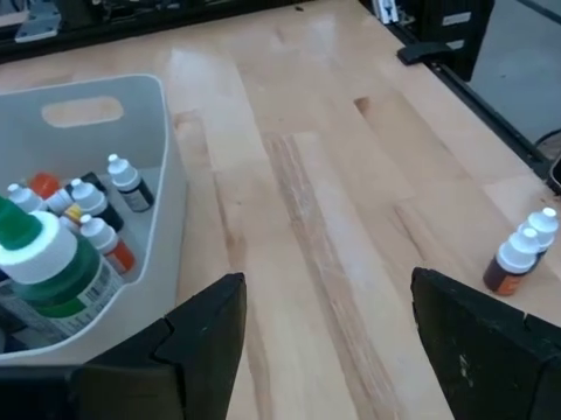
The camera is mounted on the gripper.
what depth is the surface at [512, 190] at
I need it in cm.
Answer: 26.3
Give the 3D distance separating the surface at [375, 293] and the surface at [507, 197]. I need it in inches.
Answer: 4.9
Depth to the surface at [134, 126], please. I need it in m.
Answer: 0.286
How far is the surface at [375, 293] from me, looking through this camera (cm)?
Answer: 22.3
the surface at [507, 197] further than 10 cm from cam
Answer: Yes.
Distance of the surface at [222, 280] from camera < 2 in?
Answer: No.
